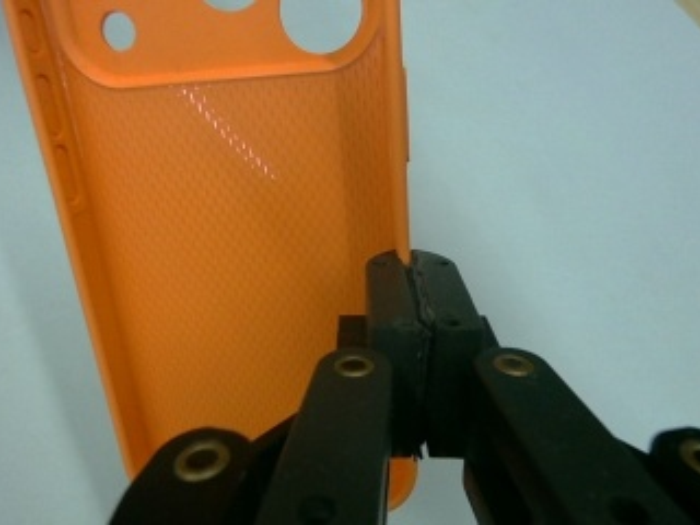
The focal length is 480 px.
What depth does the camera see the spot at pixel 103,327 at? 4.5 inches
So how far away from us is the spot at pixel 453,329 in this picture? 2.8 inches
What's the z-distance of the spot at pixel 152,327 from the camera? 4.8 inches
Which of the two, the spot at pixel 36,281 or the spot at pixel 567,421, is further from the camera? the spot at pixel 36,281
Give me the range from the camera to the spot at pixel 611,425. 7.5 inches
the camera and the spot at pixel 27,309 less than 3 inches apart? nope
